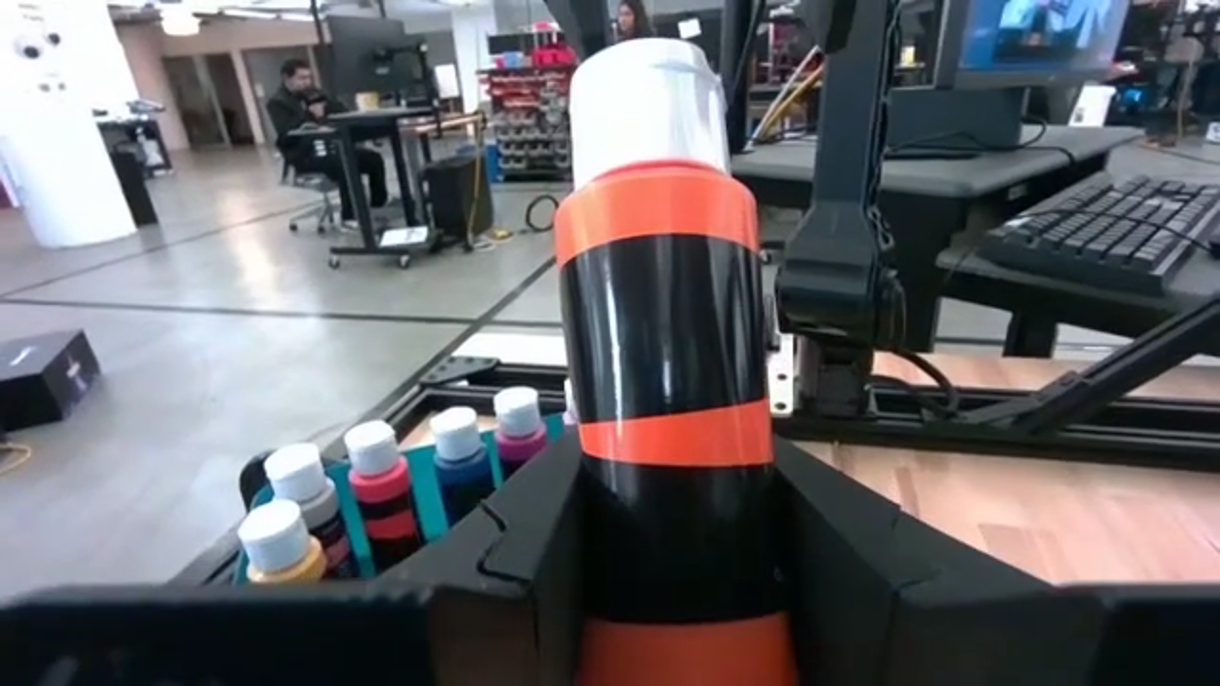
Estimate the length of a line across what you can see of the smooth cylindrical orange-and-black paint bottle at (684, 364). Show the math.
Real size ≈ 2.9 cm
Opposite edges: (571, 370), (765, 360)
Size in pixels = √((765 − 571)² + (370 − 360)²) = 194 px
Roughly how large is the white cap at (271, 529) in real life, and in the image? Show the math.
Real size ≈ 3.2 cm
Opposite edges: (261, 505), (287, 566)
Size in pixels = √((287 − 261)² + (566 − 505)²) = 66 px
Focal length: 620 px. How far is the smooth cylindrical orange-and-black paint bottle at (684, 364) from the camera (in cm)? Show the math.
Distance = focal length × real size / size in pixels = 620 × 2.9 / 194 = 9.3 cm
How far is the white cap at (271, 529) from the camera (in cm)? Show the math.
Distance = focal length × real size / size in pixels = 620 × 3.2 / 66 = 30.1 cm
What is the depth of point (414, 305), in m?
3.333
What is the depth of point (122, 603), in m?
0.035
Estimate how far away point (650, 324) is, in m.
0.086
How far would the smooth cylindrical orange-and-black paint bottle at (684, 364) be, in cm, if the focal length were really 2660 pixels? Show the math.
Distance = focal length × real size / size in pixels = 2660 × 2.9 / 194 = 39.8 cm
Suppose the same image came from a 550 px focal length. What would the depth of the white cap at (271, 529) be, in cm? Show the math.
Distance = focal length × real size / size in pixels = 550 × 3.2 / 66 = 26.7 cm
